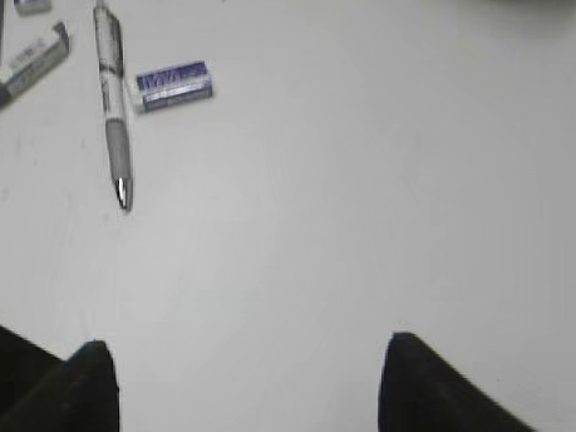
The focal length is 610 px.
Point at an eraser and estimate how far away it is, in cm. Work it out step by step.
Pixel: (160, 89)
Edges: (130, 96), (210, 77)
Apparent size = √((210 - 130)² + (96 - 77)²) = 82 px
Physical size ≈ 4.7 cm
Depth = focal length × physical size / apparent size = 610 × 4.7 / 82 = 35.0 cm
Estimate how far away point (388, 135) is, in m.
0.361
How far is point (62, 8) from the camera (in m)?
0.385
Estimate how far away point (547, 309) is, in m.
0.328
